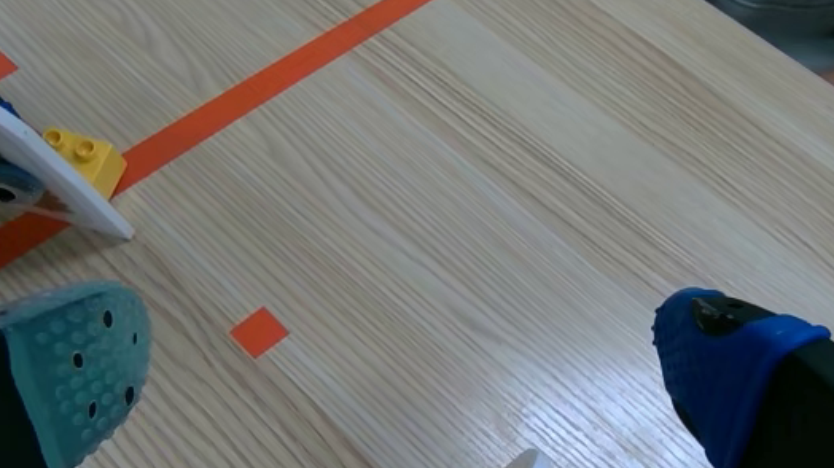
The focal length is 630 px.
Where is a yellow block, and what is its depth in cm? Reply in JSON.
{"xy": [94, 158], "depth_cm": 29.4}
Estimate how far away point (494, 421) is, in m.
0.288
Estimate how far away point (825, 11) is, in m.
0.609
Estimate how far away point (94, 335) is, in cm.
9.6
